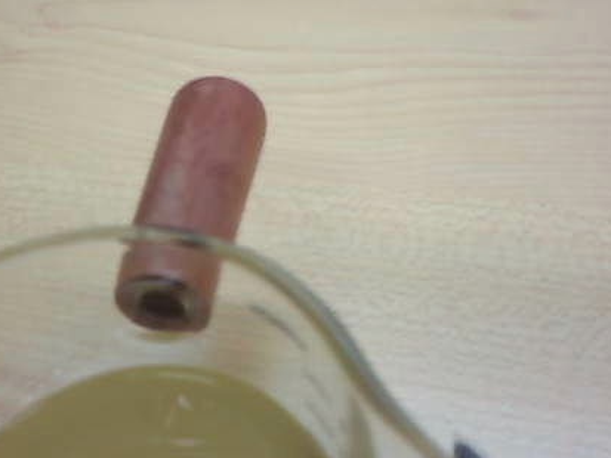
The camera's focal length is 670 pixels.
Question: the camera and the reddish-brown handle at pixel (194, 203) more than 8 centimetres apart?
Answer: yes

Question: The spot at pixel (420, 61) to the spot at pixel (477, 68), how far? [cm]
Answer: 1.6 centimetres

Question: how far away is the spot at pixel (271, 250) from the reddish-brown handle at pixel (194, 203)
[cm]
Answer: 4.8 centimetres

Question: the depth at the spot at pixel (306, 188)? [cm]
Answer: 16.6 centimetres

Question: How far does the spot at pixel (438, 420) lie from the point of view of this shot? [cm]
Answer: 12.2 centimetres

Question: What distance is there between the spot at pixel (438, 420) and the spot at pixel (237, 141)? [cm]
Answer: 6.0 centimetres

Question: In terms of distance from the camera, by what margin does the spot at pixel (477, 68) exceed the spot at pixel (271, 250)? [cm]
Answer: 4.9 centimetres

